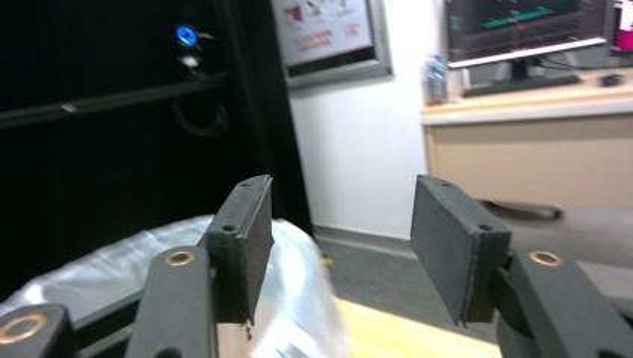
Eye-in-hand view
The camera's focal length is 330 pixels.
Q1. What's the additional depth of the spot at (245, 143) compared with the spot at (565, 123), in m? Just the number.
A1. 0.482

Q2. Quick one: how much further out is the spot at (200, 26) than the spot at (75, 215), in m? Just the number.
A2. 0.302

Q3. Which lies at a shorter distance from the camera: the spot at (64, 151) or the blurred white bag at (299, 297)?
A3. blurred white bag at (299, 297)

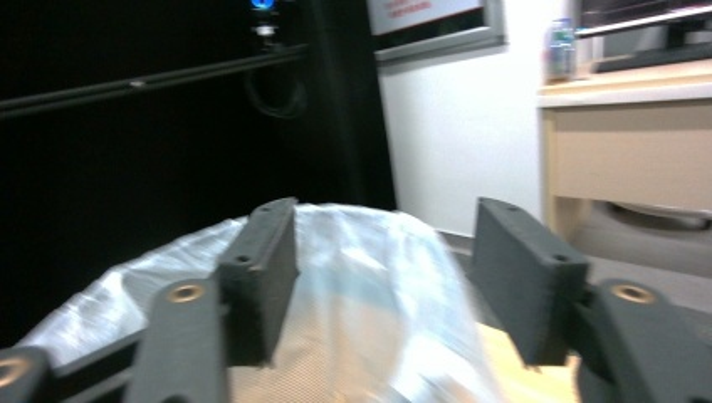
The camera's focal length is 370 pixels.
Q4. What's the additional depth of the spot at (509, 120) compared with the bag at (108, 309), in m? Just the number.
A4. 1.155

Q5. Which lies at a shorter distance from the camera: the spot at (430, 304) or the spot at (417, 346)?
A5. spot at (417, 346)

